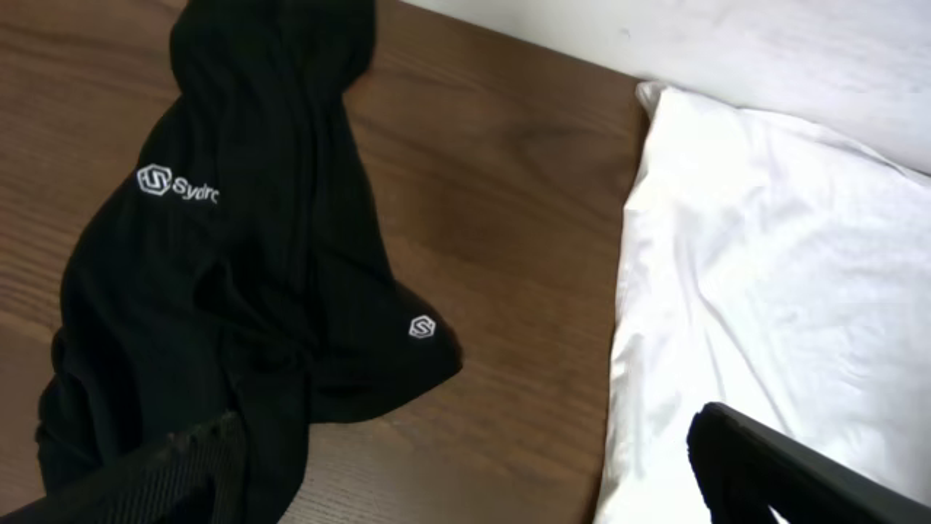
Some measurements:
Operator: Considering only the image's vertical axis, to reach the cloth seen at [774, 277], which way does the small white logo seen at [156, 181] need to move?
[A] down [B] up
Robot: [A] down
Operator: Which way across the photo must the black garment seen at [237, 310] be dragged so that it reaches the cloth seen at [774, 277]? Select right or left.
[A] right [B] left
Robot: [A] right
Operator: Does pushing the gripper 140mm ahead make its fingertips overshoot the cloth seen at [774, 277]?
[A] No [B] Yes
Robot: [A] No
